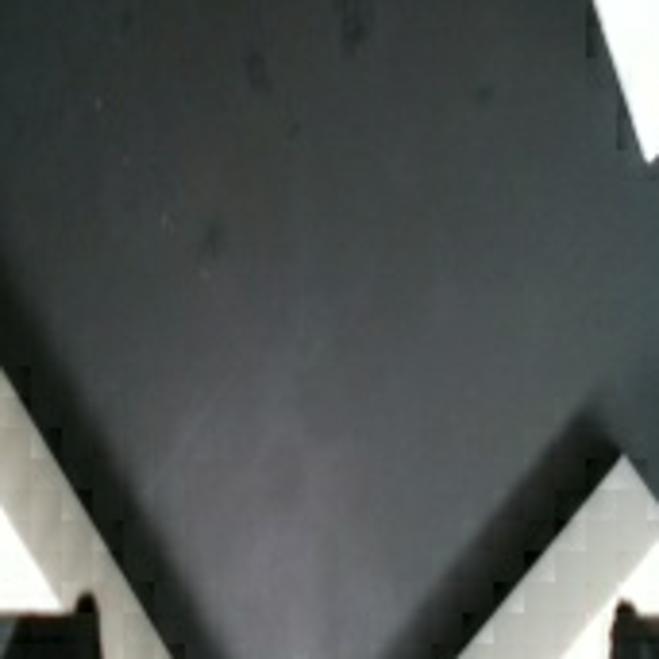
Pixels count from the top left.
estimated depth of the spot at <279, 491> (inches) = 8.4
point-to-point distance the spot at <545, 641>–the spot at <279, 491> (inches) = 3.7
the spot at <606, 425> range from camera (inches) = 8.5
